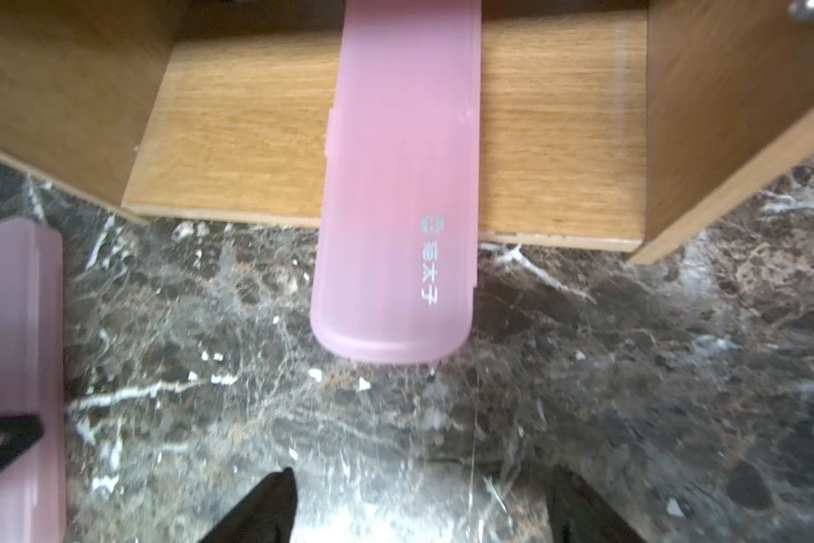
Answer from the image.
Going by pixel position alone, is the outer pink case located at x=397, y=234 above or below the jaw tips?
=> above
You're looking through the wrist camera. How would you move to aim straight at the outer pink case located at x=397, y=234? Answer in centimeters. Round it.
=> left 1 centimeter, up 4 centimeters
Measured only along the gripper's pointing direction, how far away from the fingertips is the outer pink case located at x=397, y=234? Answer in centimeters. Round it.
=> 9 centimeters
